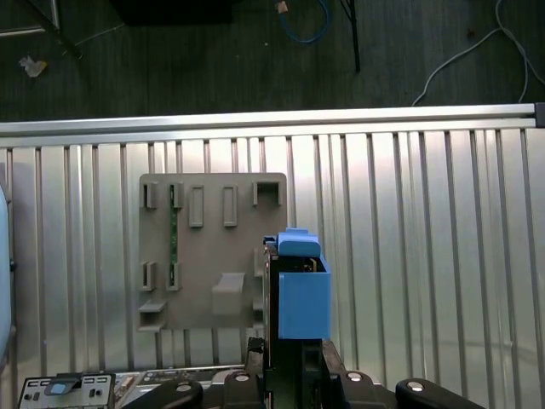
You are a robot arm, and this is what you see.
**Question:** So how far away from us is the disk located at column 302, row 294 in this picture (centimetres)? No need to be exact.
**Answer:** approximately 12 centimetres

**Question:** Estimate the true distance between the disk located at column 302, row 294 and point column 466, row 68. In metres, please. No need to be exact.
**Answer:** approximately 1.59 metres

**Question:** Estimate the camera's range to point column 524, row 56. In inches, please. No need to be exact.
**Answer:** approximately 55 inches

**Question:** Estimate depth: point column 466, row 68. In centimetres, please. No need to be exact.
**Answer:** approximately 137 centimetres

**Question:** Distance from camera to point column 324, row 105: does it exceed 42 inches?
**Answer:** yes

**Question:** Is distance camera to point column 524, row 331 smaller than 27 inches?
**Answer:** yes

